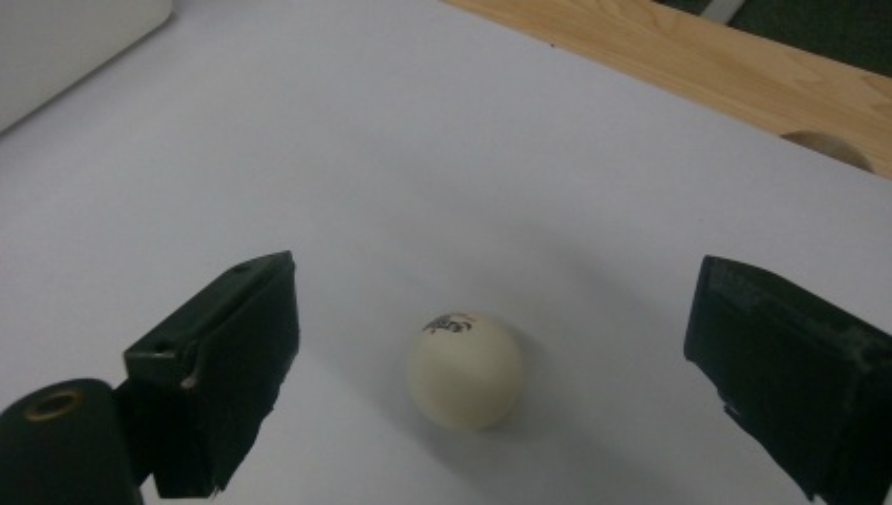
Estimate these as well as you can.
From the image, the width of the small off-white ball is estimated at 3.8 centimetres.
The range from the camera to the small off-white ball is 14.5 centimetres.
